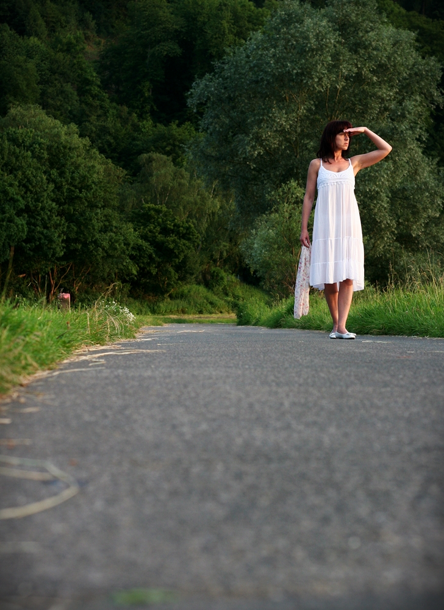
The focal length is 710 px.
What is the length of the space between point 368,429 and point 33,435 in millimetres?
1044

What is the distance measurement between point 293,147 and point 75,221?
1276 cm

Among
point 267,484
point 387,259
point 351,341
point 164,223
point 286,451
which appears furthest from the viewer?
point 164,223

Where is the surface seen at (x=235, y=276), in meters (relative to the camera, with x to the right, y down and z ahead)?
(1.07, -2.32, 57.78)

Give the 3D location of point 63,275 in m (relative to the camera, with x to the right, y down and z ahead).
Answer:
(-8.04, -1.50, 35.69)

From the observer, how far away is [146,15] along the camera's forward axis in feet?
191

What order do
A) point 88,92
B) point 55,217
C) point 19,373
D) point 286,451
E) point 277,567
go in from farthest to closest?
1. point 88,92
2. point 55,217
3. point 19,373
4. point 286,451
5. point 277,567

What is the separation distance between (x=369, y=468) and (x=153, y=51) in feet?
194

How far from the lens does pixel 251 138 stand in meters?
26.7

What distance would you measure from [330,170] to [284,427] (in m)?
5.15

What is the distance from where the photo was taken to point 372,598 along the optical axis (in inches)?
44.6

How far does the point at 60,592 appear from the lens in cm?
114

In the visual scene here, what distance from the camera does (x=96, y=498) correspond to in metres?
1.57

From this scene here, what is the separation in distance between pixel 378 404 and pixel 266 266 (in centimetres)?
1887

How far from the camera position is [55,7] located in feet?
220

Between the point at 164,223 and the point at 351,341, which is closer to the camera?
the point at 351,341

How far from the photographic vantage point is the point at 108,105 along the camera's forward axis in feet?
186

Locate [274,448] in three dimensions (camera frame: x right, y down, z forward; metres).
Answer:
(0.15, 0.41, 2.02)

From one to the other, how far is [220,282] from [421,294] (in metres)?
45.5

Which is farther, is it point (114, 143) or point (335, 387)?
point (114, 143)

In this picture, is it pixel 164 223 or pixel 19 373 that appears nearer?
pixel 19 373

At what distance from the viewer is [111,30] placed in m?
70.0

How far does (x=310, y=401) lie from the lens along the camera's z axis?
2.73m
